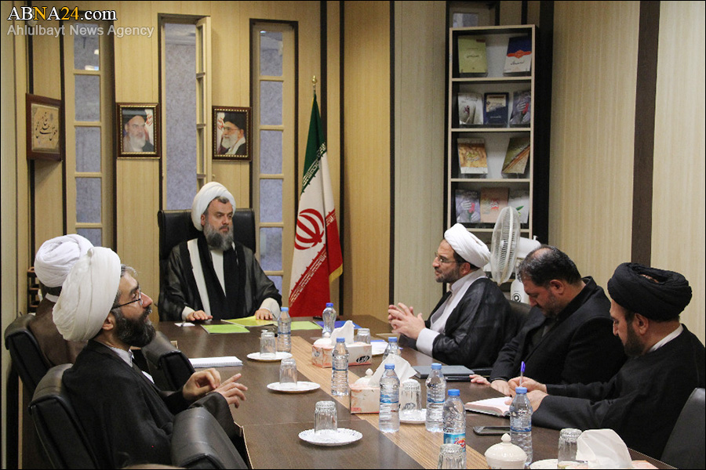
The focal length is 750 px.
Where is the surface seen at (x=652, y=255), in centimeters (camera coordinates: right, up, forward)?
(180, -12, 448)

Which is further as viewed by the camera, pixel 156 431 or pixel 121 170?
pixel 121 170

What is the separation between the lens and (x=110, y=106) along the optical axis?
616 centimetres

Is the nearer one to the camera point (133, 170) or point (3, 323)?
point (3, 323)

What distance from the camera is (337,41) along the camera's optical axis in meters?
6.52

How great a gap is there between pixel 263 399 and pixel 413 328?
135 cm

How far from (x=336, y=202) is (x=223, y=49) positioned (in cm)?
162

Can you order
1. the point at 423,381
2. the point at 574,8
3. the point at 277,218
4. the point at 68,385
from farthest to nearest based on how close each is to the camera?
the point at 277,218 → the point at 574,8 → the point at 423,381 → the point at 68,385

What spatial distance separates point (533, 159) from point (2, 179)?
11.9 ft

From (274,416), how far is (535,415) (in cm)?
86

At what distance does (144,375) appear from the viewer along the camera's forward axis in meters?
2.55

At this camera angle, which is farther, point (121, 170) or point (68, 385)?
point (121, 170)

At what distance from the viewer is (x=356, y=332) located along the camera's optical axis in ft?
13.5

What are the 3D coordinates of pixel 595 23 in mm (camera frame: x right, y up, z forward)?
(1694, 1481, 5215)

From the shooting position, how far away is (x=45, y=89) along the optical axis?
19.6ft

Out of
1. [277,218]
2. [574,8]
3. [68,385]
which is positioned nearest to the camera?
[68,385]

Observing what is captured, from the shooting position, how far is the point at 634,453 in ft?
7.16

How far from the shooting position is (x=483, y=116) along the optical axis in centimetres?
574

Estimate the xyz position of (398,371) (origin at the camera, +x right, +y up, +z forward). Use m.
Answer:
(0.16, -0.49, 2.68)

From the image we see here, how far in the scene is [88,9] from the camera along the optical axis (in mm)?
6098

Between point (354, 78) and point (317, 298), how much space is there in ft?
6.26

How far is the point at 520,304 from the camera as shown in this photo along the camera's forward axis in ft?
13.2

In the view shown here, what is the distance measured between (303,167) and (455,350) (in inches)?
118
